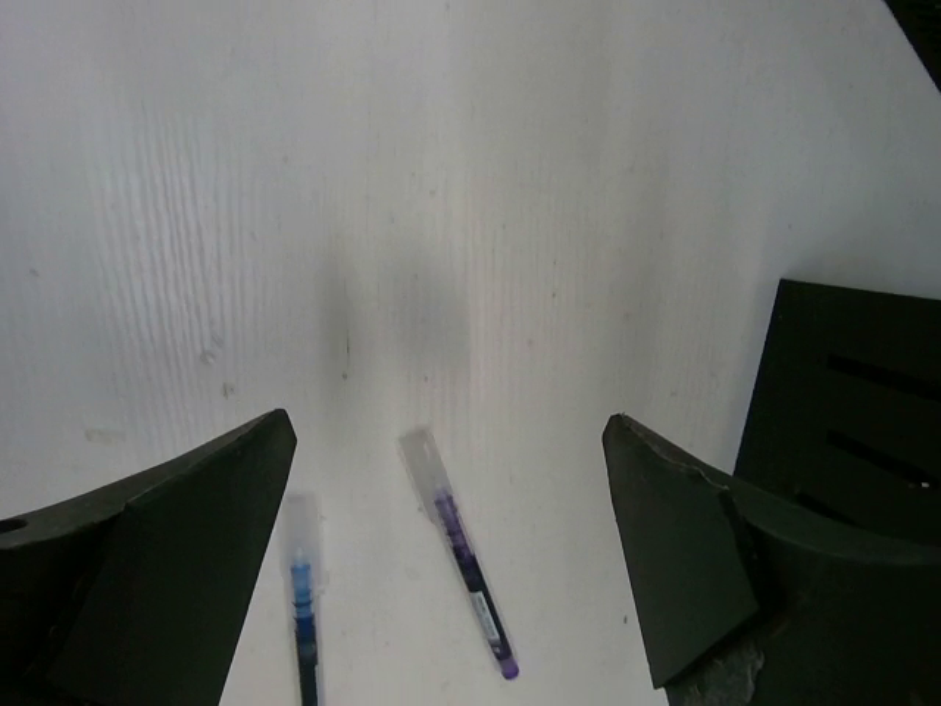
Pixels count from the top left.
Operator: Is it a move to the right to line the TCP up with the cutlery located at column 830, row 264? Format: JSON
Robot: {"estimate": null}
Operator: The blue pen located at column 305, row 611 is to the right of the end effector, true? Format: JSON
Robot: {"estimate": false}
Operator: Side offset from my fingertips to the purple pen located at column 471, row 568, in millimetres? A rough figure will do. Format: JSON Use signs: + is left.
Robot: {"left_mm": -6}
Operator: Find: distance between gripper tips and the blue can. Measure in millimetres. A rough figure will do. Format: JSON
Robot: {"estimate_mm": null}
